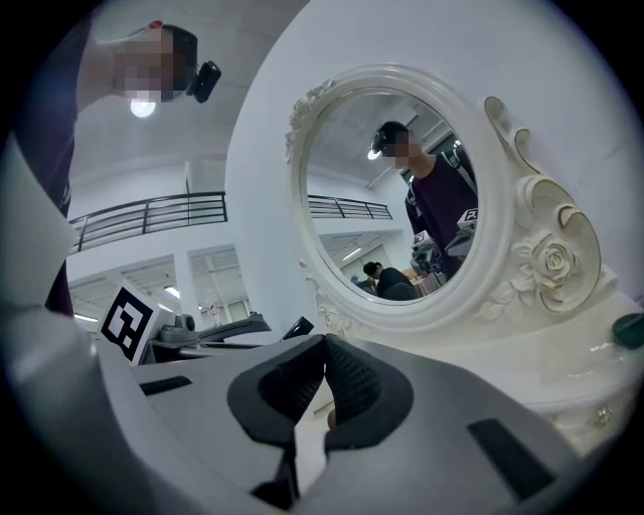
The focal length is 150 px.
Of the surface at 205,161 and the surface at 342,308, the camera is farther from the surface at 205,161.
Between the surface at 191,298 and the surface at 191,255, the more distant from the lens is the surface at 191,255.
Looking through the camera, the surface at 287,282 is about 2.5 ft away.
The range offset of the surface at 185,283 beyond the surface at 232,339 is 3.7 ft.
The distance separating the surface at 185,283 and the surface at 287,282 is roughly 6.8 ft.
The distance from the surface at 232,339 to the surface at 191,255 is 7.6 ft.
